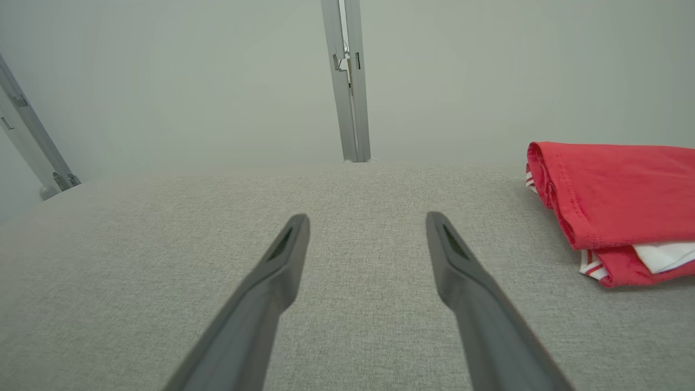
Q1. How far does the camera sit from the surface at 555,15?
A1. Approximately 56.4 centimetres.

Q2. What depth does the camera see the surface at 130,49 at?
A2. Approximately 76.0 centimetres.

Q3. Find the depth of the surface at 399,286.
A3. Approximately 24.3 centimetres.

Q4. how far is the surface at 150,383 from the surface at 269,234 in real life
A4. Approximately 15.8 centimetres.

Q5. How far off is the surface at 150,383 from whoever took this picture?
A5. Approximately 20.3 centimetres.

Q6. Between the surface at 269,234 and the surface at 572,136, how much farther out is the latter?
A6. Approximately 35.0 centimetres.

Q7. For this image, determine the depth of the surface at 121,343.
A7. Approximately 23.1 centimetres.

